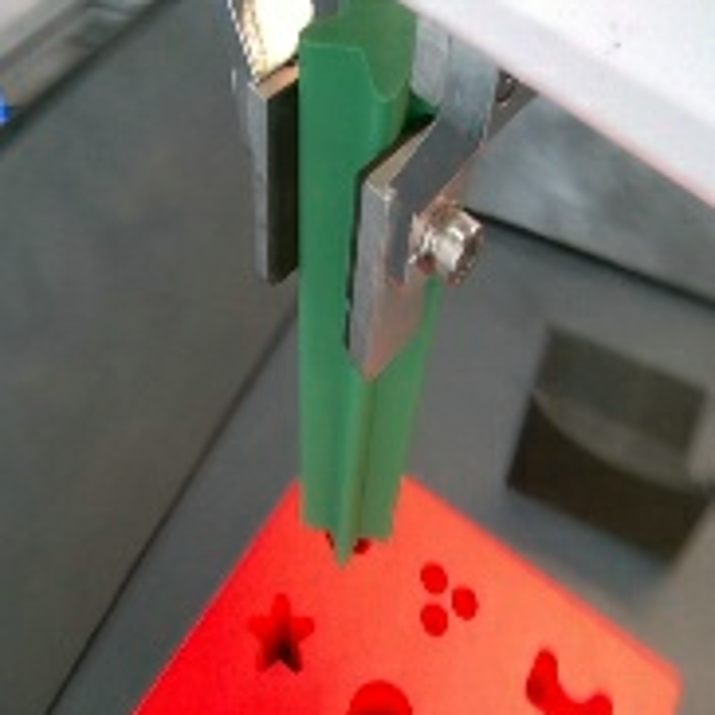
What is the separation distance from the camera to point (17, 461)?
0.357 metres

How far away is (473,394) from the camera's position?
0.512 meters

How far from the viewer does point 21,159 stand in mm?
391

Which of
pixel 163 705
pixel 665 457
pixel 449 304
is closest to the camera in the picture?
pixel 163 705

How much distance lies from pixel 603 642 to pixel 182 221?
14.17 inches

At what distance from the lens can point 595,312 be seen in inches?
22.55

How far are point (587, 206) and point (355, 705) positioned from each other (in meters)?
0.426

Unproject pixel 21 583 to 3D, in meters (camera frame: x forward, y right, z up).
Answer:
(0.347, -0.203, -0.102)

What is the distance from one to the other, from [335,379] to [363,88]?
6.6 cm

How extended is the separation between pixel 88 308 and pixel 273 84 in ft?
1.065

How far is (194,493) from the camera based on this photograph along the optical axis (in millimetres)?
444

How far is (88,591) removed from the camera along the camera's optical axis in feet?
1.235

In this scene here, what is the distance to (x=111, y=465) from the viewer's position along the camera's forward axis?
40.2 cm

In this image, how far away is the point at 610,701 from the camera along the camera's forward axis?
1.090 feet

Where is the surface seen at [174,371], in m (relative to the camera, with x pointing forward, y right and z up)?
(0.449, -0.136, -0.008)

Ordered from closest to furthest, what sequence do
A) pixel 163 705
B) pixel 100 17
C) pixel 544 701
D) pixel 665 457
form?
pixel 163 705 < pixel 544 701 < pixel 665 457 < pixel 100 17

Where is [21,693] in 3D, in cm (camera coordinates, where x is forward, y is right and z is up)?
(33.7, -20.0, -15.0)

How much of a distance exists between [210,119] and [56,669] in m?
0.337

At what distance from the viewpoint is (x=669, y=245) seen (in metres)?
0.586

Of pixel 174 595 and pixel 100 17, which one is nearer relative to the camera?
pixel 174 595

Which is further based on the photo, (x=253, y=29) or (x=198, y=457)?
(x=198, y=457)

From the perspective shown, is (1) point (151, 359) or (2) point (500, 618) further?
(1) point (151, 359)

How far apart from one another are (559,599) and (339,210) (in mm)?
287
